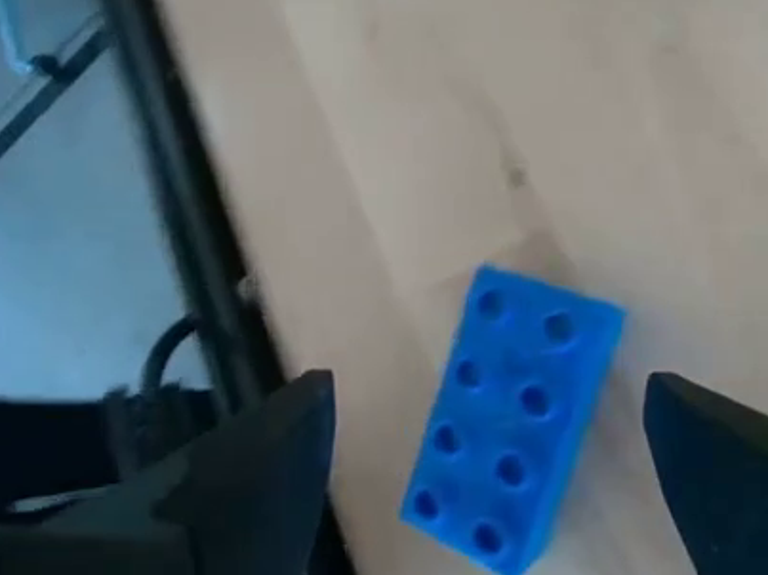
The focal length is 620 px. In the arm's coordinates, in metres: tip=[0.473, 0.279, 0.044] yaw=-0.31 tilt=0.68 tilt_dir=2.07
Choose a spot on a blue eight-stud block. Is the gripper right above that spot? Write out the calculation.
Blue eight-stud block: at (509, 423)
Where the gripper would land: (548, 389)
Error right in the picture ≈ -0.009 m
Error up in the picture ≈ -0.007 m
Picture right, in the arm's axes = (cos(yaw), sin(yaw)) = (cos(-0.31), sin(-0.31)) = (0.952, -0.305)
Picture up, in the arm's axes = (-sin(yaw), cos(yaw)) = (0.305, 0.952)
Move = error right × picture right + error up × picture up = -0.009 × (0.952, -0.305) + (-0.007) × (0.305, 0.952) = (-0.011, -0.004) m
Goal = tip + move = (0.473, 0.279) + (-0.011, -0.004) = (0.462, 0.275) m
Distance to move = √((-0.011)² + (-0.004)²) = 0.012 m
Lined up (within 0.02 m)? 0.012 < 0.02, so yes
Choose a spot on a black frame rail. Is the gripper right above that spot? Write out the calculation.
Black frame rail: at (181, 178)
Where the gripper would land: (548, 389)
Error right in the picture ≈ -0.141 m
Error up in the picture ≈ 0.069 m
Picture right, in the arm's axes = (cos(yaw), sin(yaw)) = (cos(-0.31), sin(-0.31)) = (0.952, -0.305)
Picture up, in the arm's axes = (-sin(yaw), cos(yaw)) = (0.305, 0.952)
Move = error right × picture right + error up × picture up = -0.141 × (0.952, -0.305) + 0.069 × (0.305, 0.952) = (-0.113, 0.109) m
Goal = tip + move = (0.473, 0.279) + (-0.113, 0.109) = (0.360, 0.388) m
Distance to move = √((-0.113)² + 0.109²) = 0.157 m
Lined up (within 0.02 m)? 0.157 ≥ 0.02, so no
